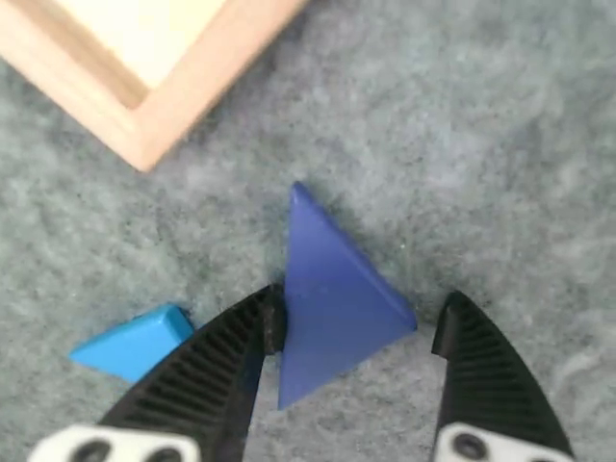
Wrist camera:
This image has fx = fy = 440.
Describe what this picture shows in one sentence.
Two black gripper fingers are positioned on either side of a dark blue triangular piece, with a smaller light blue piece and the corner of a wooden frame or tray nearby.
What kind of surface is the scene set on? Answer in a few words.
A mottled grey surface
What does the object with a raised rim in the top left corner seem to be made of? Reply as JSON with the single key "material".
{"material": "wood"}
Relative to the camera, is the surface at (413, 410) nearer than the dark blue triangle at (327, 299)?
no
